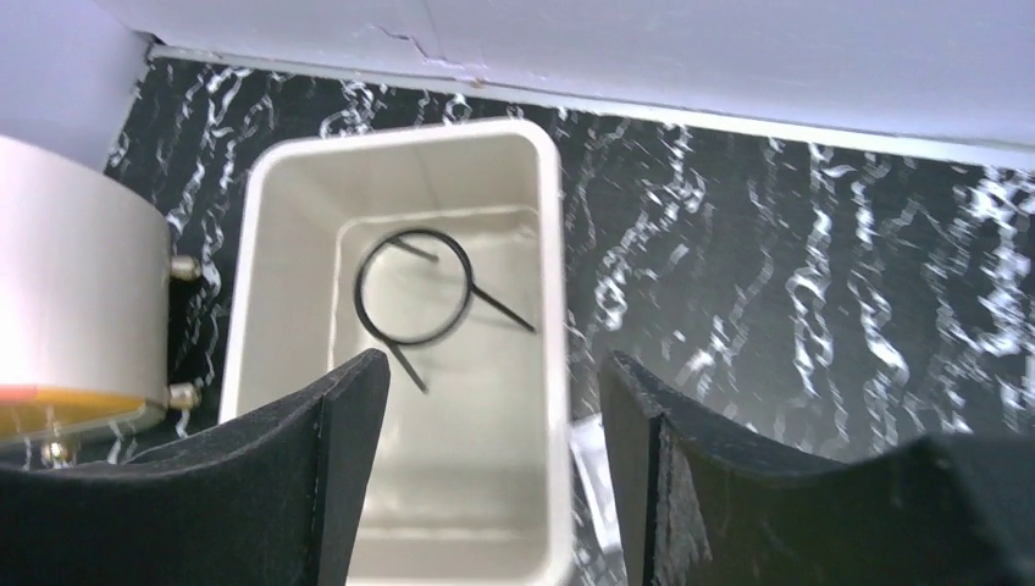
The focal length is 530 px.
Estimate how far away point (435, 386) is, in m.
0.456
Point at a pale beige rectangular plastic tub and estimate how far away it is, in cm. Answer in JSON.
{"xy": [465, 524], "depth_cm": 42.6}
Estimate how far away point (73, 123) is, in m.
0.561
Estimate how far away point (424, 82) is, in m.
0.538
